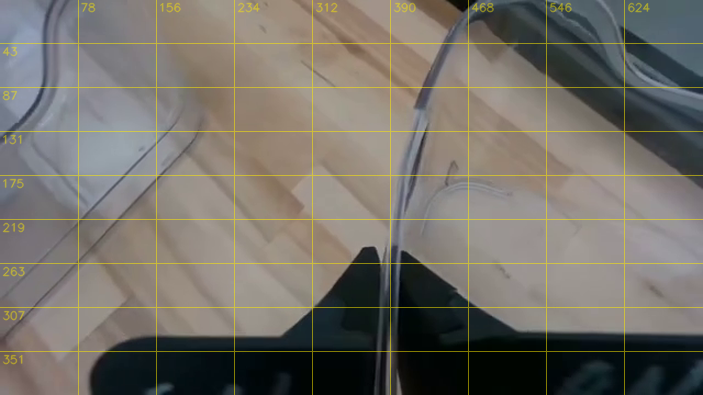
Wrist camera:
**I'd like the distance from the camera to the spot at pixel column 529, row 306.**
About 174 mm.

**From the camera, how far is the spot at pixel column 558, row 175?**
About 191 mm.

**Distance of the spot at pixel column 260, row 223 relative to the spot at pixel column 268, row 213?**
About 7 mm.

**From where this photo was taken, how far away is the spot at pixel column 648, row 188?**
About 188 mm.

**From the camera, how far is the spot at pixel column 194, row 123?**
About 203 mm.

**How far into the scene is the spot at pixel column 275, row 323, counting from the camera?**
About 173 mm.

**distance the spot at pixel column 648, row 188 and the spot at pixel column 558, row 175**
About 47 mm.

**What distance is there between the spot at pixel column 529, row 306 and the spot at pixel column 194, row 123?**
About 204 mm.

